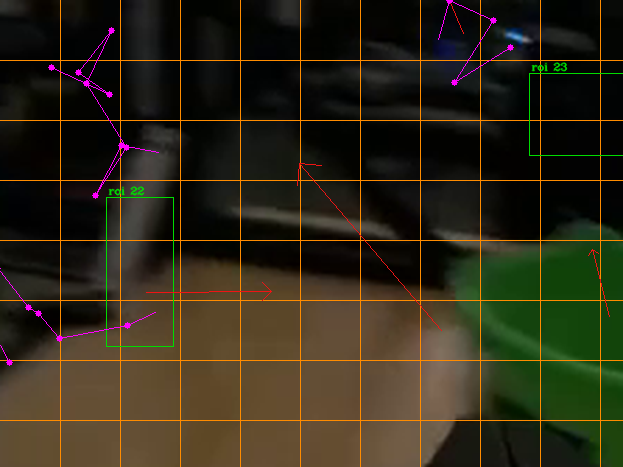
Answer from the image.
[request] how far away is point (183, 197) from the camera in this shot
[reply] 31.2 inches from the camera.
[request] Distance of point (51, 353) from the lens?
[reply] I'd estimate 23.0 inches.
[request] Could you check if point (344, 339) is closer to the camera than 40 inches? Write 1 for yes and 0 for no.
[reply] 1
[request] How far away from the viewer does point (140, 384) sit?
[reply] Close to 21.6 inches.
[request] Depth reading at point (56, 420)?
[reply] Looks like 19.6 inches.
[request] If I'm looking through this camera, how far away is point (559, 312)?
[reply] It's 15.6 inches away.
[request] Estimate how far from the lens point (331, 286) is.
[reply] It's about 29.3 inches away.
